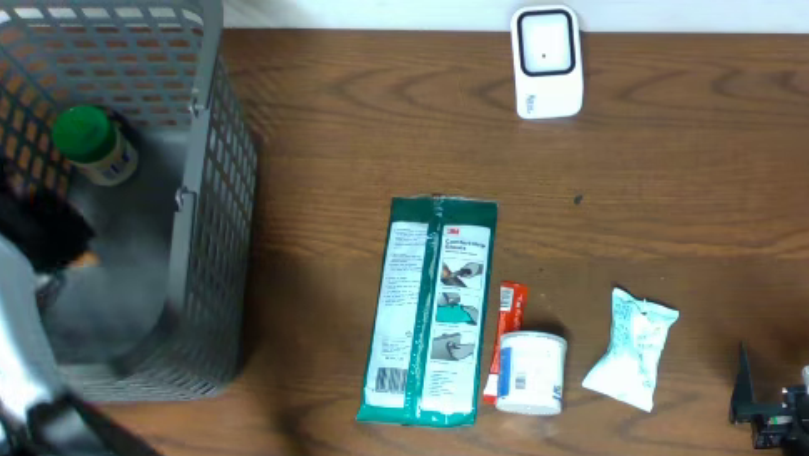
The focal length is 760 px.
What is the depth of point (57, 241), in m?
0.713
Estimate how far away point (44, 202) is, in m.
0.716
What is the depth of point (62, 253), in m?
0.723
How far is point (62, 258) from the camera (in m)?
0.724
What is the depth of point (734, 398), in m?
0.718
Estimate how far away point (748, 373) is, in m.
0.736
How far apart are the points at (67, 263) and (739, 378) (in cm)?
66.0
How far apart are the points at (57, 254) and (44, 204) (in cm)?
4.9
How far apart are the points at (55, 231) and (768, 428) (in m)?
0.690
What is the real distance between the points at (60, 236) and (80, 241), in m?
0.018
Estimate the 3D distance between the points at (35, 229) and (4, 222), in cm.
11.4
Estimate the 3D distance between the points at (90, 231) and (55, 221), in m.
0.031
